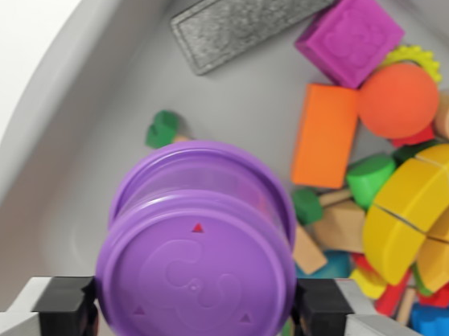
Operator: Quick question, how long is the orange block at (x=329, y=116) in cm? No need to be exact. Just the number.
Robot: 9
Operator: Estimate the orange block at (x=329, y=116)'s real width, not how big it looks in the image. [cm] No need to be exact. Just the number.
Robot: 5
